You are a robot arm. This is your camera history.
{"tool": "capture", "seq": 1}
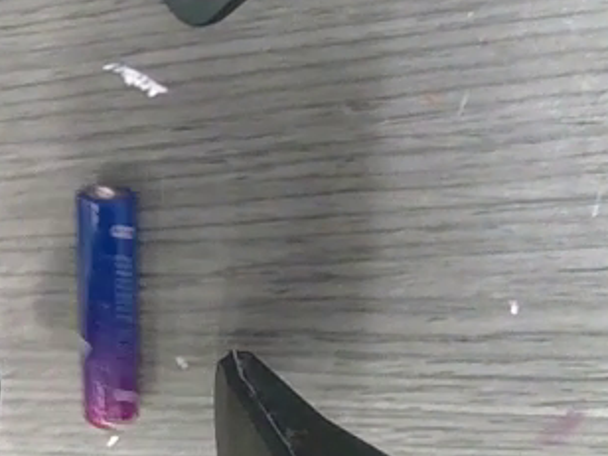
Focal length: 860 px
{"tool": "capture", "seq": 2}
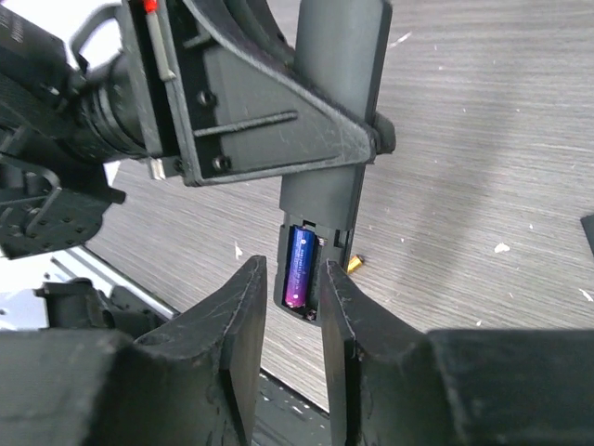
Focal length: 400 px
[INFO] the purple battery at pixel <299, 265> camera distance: 195 millimeters
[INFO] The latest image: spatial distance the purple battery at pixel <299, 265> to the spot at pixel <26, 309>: 331 millimeters
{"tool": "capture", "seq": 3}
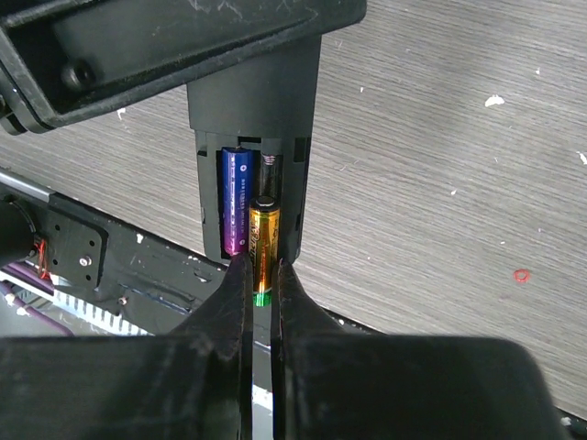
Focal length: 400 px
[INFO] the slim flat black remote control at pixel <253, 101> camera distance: 114 millimeters
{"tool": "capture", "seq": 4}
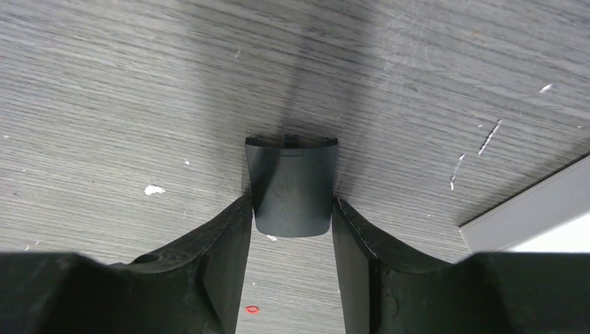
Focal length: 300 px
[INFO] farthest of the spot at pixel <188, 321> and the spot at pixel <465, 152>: the spot at pixel <465, 152>
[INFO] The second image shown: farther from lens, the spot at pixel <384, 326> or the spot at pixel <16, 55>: the spot at pixel <16, 55>
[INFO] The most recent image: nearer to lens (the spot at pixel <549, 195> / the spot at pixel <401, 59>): the spot at pixel <401, 59>
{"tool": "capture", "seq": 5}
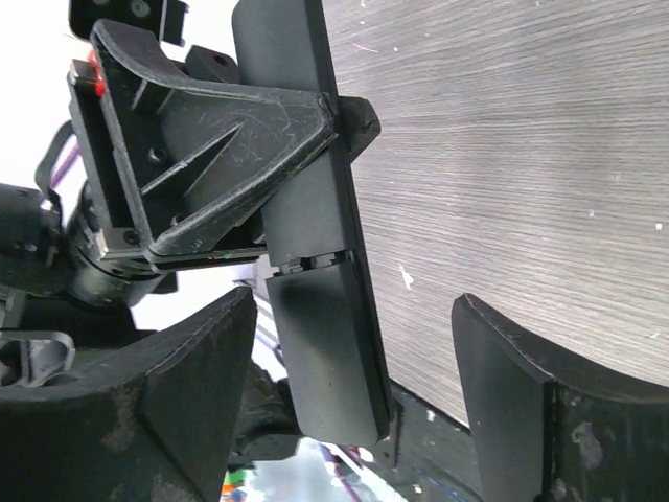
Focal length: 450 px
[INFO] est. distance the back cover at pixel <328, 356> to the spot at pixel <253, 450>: 288 millimeters
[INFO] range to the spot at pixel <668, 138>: 208 millimeters
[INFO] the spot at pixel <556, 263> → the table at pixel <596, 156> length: 65 millimeters
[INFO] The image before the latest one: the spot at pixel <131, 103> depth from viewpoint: 118 millimeters
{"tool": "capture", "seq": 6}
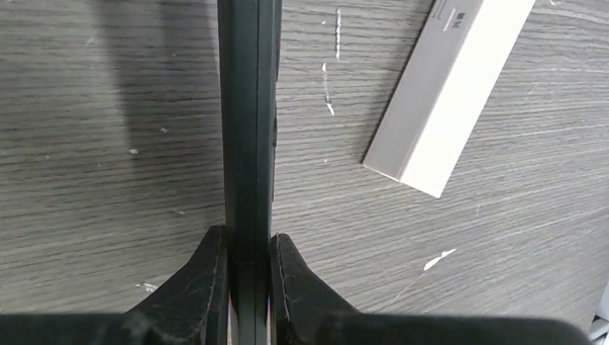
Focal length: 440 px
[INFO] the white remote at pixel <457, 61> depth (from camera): 175 millimeters
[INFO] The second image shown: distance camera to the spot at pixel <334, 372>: 95 millimeters
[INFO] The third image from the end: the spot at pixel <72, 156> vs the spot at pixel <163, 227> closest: the spot at pixel <72, 156>
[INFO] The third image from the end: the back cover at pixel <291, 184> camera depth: 130 millimeters
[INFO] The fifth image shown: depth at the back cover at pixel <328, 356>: 141 millimeters
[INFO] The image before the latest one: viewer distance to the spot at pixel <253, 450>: 386 millimeters
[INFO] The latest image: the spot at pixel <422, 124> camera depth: 177 millimeters
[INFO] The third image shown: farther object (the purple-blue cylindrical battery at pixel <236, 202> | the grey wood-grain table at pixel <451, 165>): the grey wood-grain table
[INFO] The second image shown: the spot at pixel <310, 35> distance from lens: 160 millimeters
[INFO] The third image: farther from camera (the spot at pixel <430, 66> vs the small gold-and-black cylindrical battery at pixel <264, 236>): the spot at pixel <430, 66>
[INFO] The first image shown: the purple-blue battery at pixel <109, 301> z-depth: 144 millimeters
